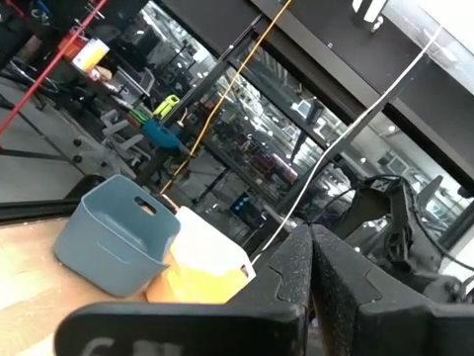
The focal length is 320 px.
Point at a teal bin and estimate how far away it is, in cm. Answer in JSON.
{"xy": [102, 252], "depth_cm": 40.2}
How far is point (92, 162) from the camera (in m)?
3.035
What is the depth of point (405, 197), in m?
0.575
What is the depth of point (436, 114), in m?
3.450
